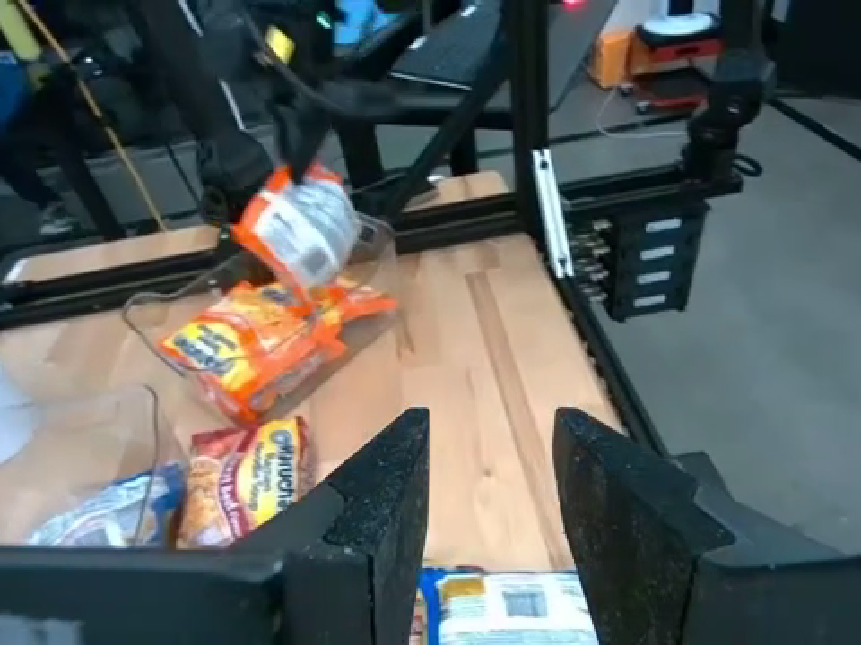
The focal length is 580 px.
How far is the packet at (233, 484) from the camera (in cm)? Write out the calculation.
True size ≈ 10.1 cm
Edges: (190, 489), (309, 476)
Size in the image = sqrt((309 - 190)^2 + (489 - 476)^2) = 120 px
Distance = focal length * true size / size in the image = 580 * 10.1 / 120 = 48.8 cm
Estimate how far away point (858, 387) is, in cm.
152.3
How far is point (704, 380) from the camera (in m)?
1.603
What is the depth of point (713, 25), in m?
2.735
